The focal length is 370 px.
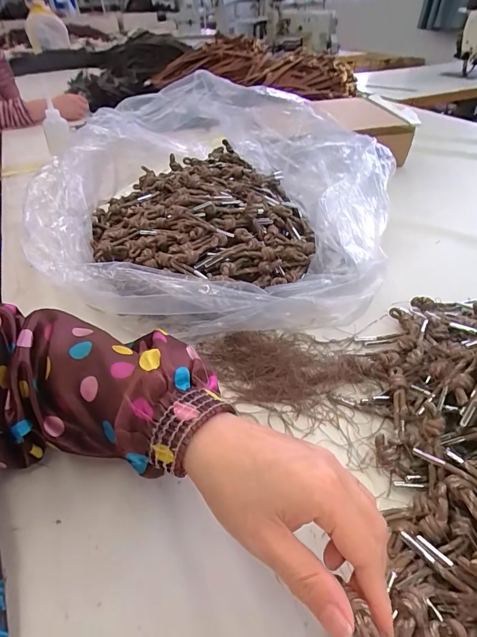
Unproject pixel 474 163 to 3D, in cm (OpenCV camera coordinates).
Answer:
(55.2, -36.4, 85.6)

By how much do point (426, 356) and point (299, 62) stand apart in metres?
1.29

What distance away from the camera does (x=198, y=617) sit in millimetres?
238

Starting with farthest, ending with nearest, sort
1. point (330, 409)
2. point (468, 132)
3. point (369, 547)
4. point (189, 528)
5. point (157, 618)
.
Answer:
point (468, 132) → point (330, 409) → point (189, 528) → point (157, 618) → point (369, 547)

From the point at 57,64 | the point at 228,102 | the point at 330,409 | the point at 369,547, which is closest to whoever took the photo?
the point at 369,547

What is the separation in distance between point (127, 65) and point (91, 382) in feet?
7.60

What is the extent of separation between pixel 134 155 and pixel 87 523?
555mm

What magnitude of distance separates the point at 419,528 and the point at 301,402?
13.7cm

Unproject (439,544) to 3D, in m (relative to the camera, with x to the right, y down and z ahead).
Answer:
(0.136, 0.153, 0.247)

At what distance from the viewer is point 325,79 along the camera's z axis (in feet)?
4.13

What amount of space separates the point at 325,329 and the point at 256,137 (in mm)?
422

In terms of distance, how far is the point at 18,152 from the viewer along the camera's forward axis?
1084 mm

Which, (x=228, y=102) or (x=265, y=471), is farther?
(x=228, y=102)

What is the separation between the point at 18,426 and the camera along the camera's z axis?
0.27 m

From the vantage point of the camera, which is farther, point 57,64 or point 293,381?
point 57,64

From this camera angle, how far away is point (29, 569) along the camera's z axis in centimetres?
25.8

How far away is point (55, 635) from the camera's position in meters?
0.23

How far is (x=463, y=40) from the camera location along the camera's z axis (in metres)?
1.52

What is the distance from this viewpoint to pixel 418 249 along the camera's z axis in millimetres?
587

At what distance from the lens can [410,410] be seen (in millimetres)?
333

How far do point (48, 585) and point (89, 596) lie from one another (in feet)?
0.10

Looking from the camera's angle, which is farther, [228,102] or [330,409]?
[228,102]

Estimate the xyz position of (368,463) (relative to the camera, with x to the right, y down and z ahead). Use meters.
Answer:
(0.111, 0.123, 0.310)
